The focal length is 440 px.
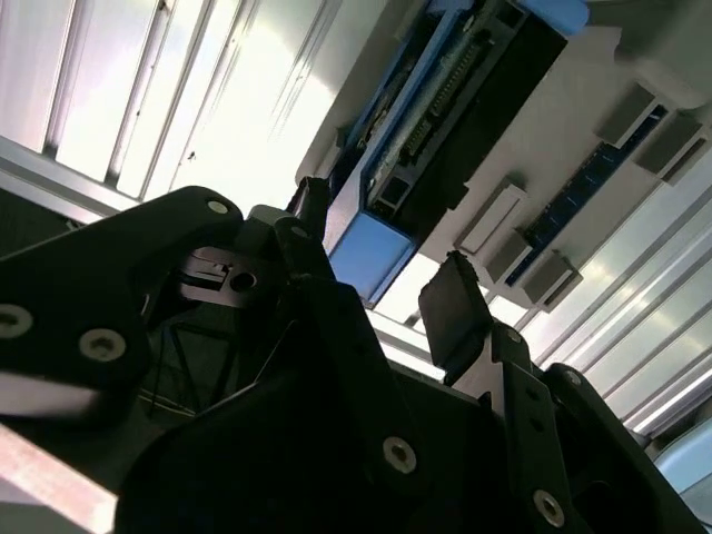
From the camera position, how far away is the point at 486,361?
11.0 cm

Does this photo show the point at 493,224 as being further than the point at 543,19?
Yes

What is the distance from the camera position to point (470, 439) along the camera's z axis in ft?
0.272

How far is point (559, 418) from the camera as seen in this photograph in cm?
10.7

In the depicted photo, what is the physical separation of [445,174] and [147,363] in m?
0.098

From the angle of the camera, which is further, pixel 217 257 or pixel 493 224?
pixel 493 224

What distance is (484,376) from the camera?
10.5cm

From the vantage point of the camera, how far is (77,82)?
0.261m

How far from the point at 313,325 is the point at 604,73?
0.261m

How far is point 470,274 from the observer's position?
142 mm

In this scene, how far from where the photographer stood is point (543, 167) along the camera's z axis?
11.08 inches

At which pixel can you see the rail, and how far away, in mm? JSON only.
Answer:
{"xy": [367, 250], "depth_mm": 139}

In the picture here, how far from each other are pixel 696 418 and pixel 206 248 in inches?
18.81

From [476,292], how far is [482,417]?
52 mm

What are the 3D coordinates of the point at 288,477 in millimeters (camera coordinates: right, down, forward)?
(-9, 30, 62)

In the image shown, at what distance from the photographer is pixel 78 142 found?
27.9 cm

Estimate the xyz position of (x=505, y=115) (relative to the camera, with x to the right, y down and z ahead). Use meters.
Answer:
(0.042, -0.042, 0.123)

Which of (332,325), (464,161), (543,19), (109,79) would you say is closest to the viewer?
(332,325)
